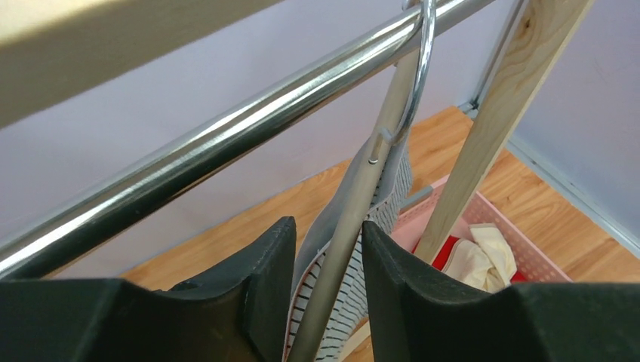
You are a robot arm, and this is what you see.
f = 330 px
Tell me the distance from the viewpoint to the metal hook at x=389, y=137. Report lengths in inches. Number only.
5.2

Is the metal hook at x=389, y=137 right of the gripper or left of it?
right

